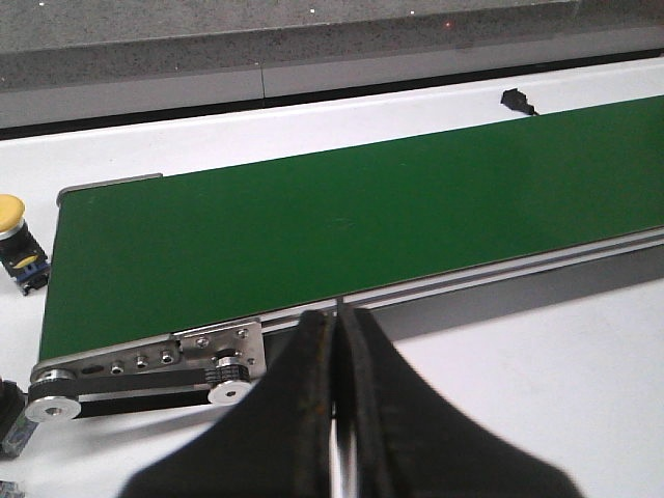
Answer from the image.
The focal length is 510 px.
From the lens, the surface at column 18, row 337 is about thirty-eight centimetres away.
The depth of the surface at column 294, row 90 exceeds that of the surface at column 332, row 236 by twenty-three centimetres.
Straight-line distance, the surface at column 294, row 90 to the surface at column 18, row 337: thirty-seven centimetres.
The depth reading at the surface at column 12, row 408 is thirty-one centimetres.
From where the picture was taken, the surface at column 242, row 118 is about fifty-eight centimetres away.
